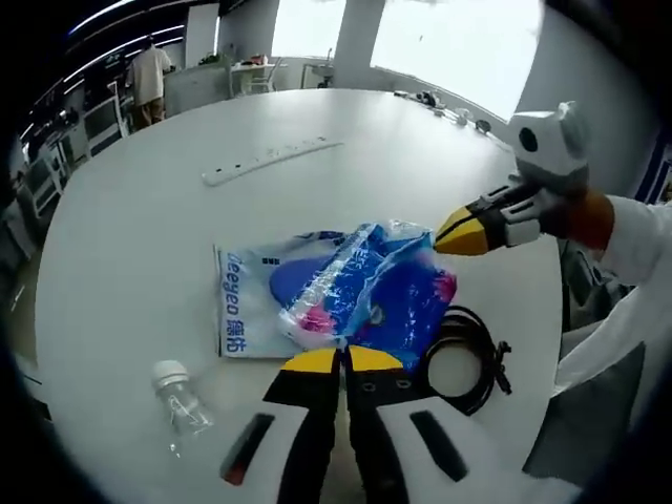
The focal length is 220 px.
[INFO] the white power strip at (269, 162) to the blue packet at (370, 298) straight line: 0.304 metres
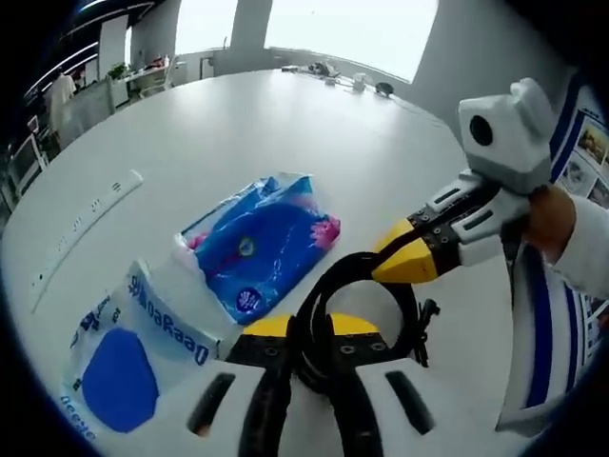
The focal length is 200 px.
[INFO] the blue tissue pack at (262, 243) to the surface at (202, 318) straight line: 0.080 metres
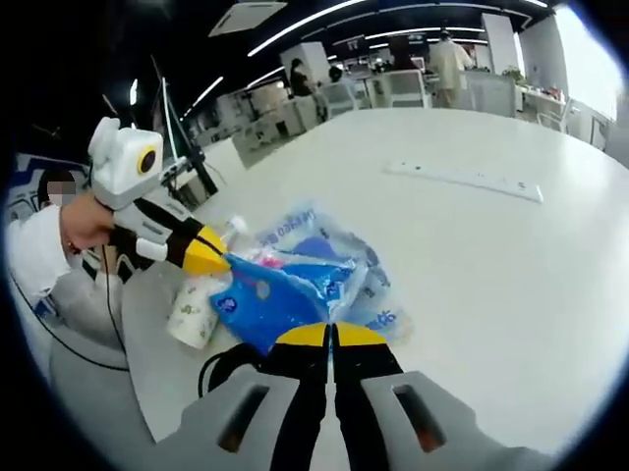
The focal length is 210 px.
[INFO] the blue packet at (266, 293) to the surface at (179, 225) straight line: 0.112 metres
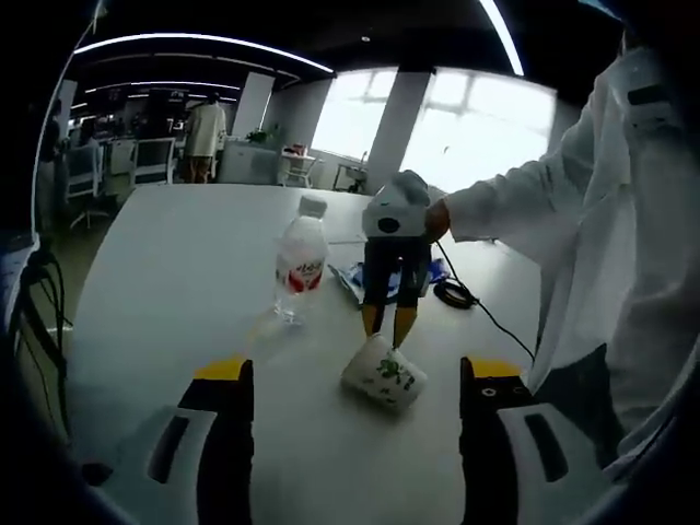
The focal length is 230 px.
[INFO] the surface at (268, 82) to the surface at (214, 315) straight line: 6.362 metres
